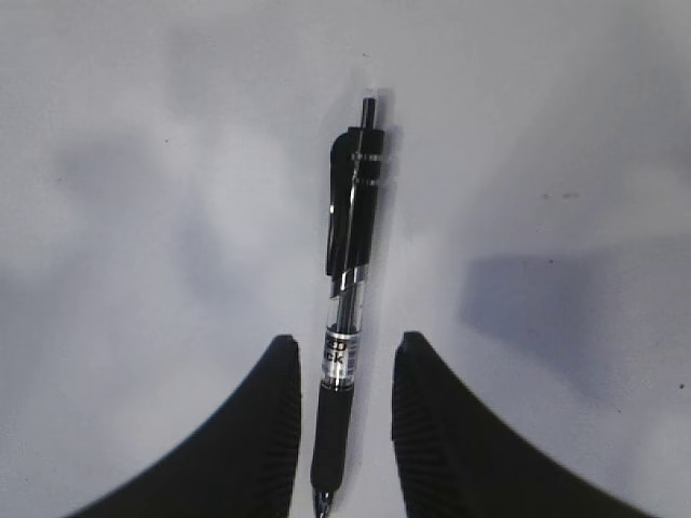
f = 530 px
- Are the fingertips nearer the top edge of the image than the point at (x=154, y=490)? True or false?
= True
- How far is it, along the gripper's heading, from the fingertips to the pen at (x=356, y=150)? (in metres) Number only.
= 0.058
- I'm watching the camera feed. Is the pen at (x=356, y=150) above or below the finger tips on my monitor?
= Above
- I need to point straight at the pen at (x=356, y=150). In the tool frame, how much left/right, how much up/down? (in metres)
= right: 0.006, then up: 0.031
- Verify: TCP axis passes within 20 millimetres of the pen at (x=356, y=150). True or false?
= False
